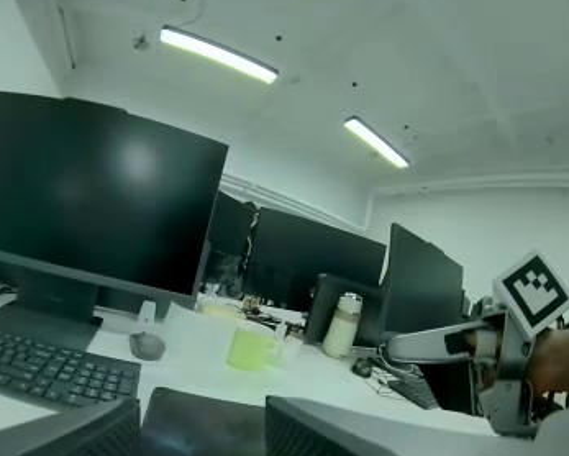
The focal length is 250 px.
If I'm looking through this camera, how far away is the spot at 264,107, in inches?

144.8 inches

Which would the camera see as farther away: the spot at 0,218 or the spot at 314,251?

the spot at 314,251

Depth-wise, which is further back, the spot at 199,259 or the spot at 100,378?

the spot at 199,259

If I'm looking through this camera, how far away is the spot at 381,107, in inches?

134.0 inches

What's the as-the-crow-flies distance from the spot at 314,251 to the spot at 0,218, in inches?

39.3 inches

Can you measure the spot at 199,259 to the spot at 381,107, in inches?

147.2 inches

